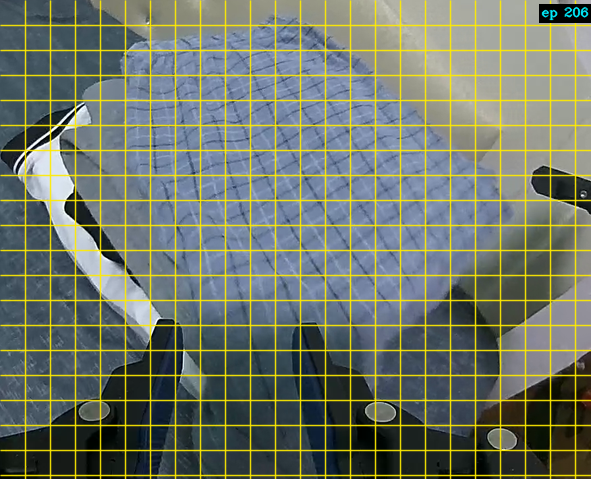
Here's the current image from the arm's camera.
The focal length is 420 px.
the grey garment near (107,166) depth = 21.2 cm
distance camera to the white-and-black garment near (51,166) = 34.2 cm
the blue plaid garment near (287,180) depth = 20.5 cm
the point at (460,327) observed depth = 49.8 cm
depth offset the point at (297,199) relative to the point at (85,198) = -5.7 cm
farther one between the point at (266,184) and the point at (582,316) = the point at (582,316)
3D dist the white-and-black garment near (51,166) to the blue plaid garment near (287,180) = 26.6 cm
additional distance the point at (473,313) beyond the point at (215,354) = 39.0 cm
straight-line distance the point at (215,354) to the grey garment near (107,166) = 13.4 cm
